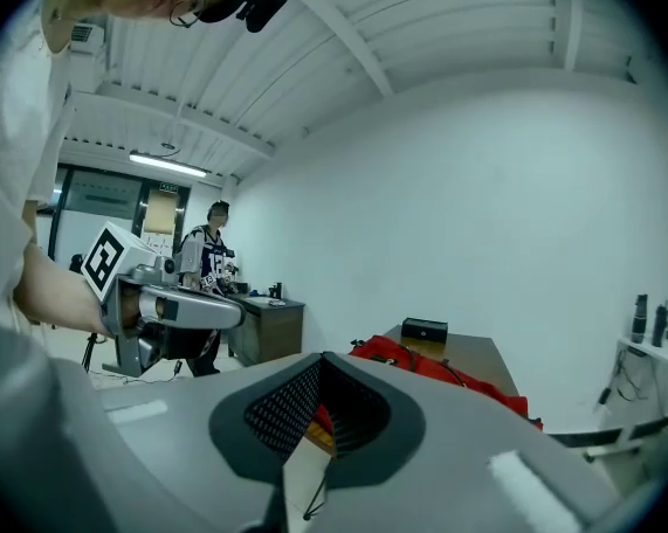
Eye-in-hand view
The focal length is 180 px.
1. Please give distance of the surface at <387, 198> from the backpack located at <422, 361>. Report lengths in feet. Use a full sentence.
The segment joining the surface at <387, 198> and the backpack located at <422, 361> has a length of 3.8 ft.
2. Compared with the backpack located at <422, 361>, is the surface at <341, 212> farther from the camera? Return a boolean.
true
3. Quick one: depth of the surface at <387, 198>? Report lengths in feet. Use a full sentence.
Along the camera's viewing axis, the surface at <387, 198> is 4.1 ft out.
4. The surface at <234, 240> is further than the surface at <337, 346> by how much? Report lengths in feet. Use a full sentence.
Subtracting the depth of the surface at <337, 346> from that of the surface at <234, 240> gives 4.8 ft.
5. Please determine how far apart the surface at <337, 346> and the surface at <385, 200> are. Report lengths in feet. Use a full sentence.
Going straight from the surface at <337, 346> to the surface at <385, 200> covers 4.0 ft.
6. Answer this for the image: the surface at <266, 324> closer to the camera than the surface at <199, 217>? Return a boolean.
true
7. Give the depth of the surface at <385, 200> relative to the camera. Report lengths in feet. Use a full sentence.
In camera coordinates, the surface at <385, 200> has a depth of 4.1 ft.
